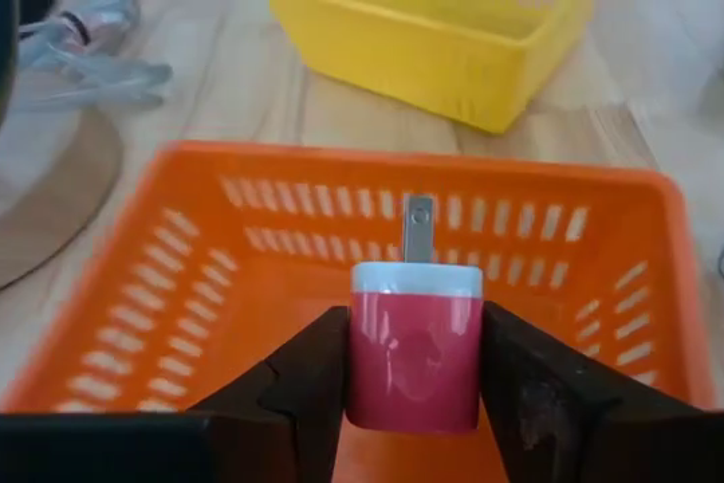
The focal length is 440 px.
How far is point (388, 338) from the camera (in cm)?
8.6
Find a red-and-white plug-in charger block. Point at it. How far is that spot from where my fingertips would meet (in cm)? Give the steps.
Where the fingertips would meet: pixel (414, 321), depth ≈ 11.0 cm
Red-and-white plug-in charger block: pixel (414, 341), depth ≈ 8.6 cm
Ahead = object depth - fingertip depth = 8.6 - 11.0 = -2.4 cm
Right of the fingertips ≈ -0.2 cm
Down from the fingertips ≈ 0.0 cm
Total distance = sqrt(ahead^2 + right^2 + down^2) = sqrt((-2.4)^2 + (-0.2)^2 + 0.0^2) = 2.4 cm
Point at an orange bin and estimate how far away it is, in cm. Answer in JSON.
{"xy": [197, 281], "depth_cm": 15.4}
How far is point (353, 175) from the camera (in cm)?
13.6
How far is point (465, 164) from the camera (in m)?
0.124
